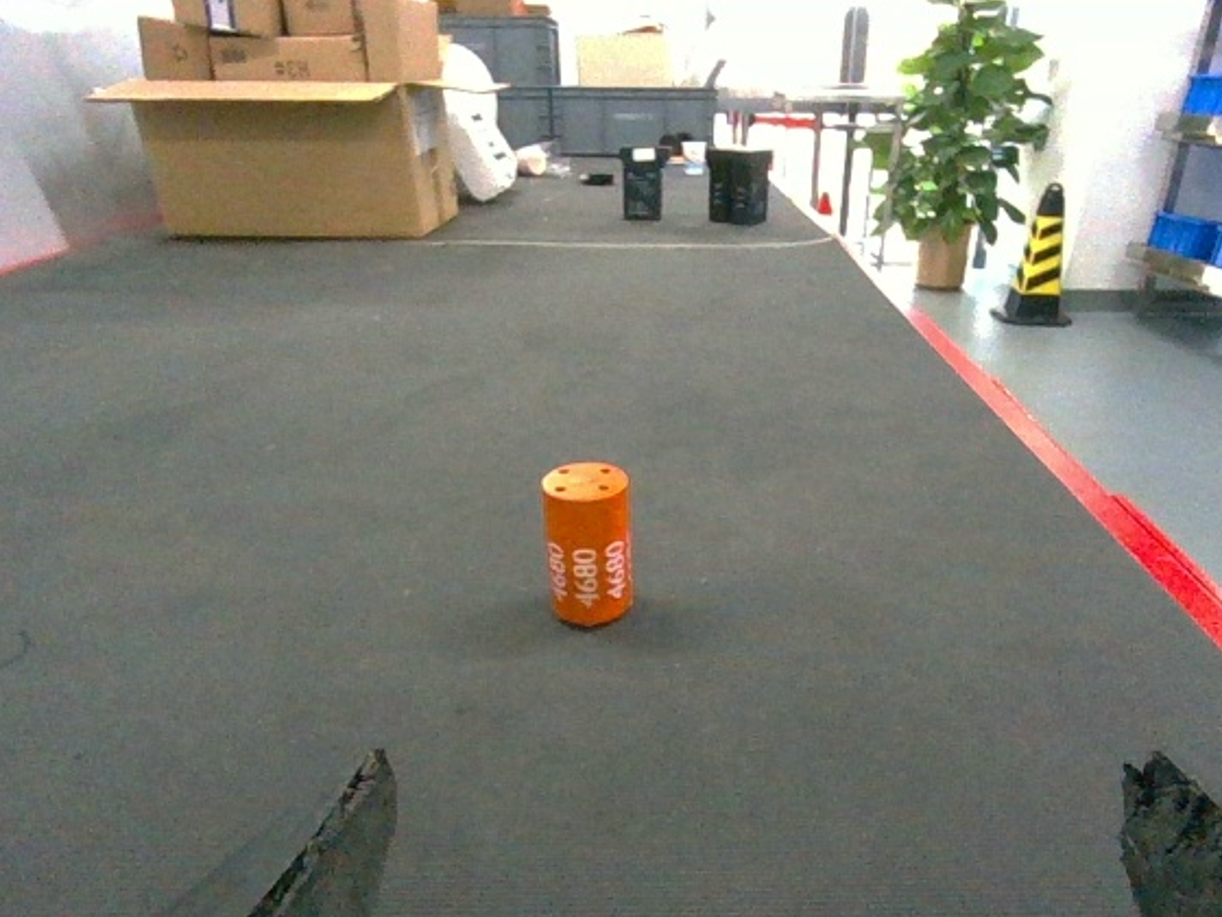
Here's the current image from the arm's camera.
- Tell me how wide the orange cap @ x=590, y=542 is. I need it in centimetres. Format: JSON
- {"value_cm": 4.2}
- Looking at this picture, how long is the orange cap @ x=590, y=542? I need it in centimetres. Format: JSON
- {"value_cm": 8.7}
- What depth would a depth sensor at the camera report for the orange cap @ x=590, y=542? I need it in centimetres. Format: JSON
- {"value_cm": 44.1}
